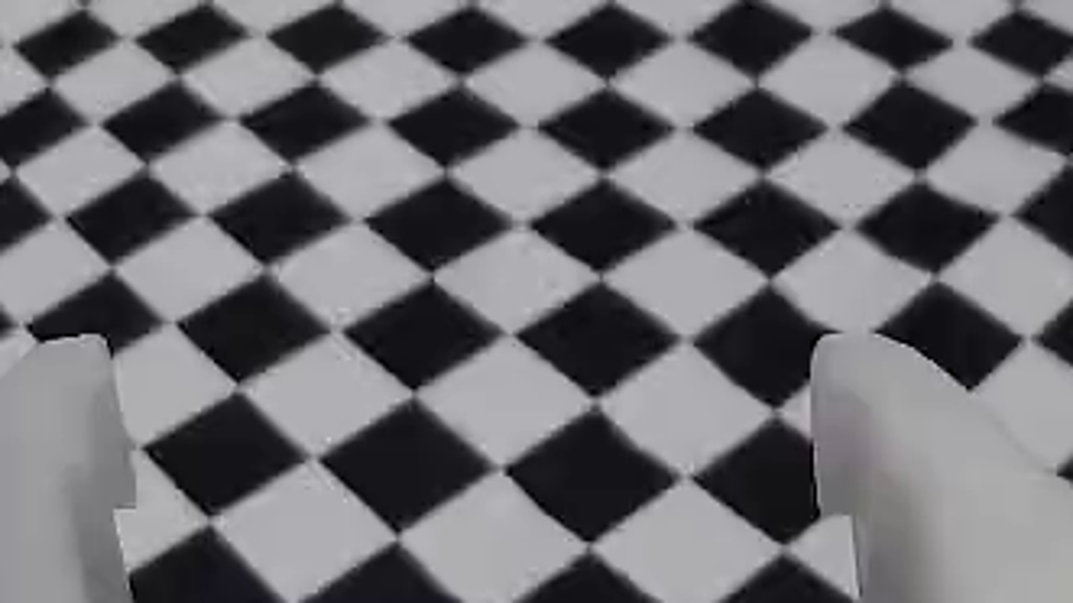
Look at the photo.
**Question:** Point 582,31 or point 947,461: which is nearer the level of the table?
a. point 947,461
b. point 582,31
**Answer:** b.

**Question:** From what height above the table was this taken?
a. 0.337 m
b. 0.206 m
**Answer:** b.

